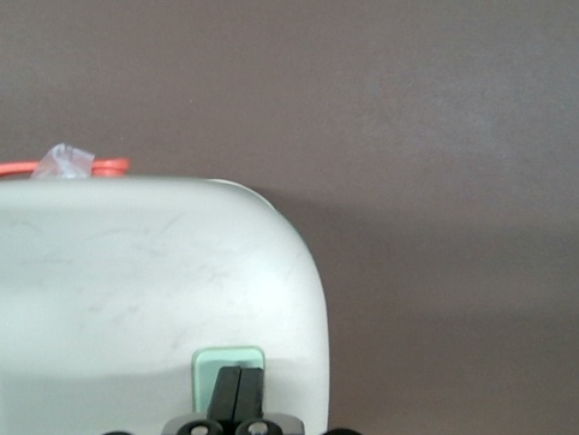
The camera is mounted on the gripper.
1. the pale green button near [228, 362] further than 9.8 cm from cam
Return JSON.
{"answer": true}
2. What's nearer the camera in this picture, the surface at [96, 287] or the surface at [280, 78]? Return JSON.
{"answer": "surface at [96, 287]"}
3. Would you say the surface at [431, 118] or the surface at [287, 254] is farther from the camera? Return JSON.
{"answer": "surface at [431, 118]"}
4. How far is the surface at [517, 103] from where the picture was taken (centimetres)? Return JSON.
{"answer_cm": 34.6}
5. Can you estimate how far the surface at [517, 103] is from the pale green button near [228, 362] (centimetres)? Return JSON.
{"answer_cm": 29.7}
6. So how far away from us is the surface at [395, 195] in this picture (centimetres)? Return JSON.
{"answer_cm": 34.7}
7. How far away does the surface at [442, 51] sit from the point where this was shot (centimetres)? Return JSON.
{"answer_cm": 33.9}
